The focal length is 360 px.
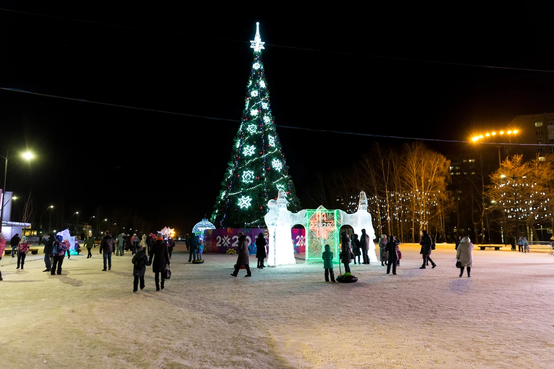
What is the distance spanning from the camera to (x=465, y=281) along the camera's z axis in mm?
12266

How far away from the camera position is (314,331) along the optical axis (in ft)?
20.1

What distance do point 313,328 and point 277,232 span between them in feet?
40.5

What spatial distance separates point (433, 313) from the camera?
7434 millimetres

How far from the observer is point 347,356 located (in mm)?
4883

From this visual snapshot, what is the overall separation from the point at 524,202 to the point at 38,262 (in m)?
42.5

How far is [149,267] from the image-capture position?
17.5 meters

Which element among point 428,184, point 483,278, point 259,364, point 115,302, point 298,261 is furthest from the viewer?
point 428,184

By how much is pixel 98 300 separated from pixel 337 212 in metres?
13.0

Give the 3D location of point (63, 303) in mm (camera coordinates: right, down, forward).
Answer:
(-4991, 2782, 8508)

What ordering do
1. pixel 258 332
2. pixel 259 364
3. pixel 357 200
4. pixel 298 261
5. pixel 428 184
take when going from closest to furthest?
pixel 259 364 → pixel 258 332 → pixel 298 261 → pixel 428 184 → pixel 357 200

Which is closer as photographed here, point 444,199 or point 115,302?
point 115,302

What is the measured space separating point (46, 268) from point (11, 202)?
5249cm

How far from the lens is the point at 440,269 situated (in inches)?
632

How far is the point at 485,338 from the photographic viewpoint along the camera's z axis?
5.69 m

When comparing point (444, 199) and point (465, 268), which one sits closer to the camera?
point (465, 268)

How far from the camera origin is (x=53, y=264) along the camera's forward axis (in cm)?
1445

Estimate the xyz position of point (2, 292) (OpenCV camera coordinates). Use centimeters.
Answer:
(-765, 301, 1014)

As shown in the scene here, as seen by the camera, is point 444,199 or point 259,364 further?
point 444,199

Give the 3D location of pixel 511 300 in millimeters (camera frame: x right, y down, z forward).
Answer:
(5608, 2787, 8734)

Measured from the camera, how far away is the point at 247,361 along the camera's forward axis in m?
4.71

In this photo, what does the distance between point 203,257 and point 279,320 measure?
19.5 m

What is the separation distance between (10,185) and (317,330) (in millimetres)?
69904
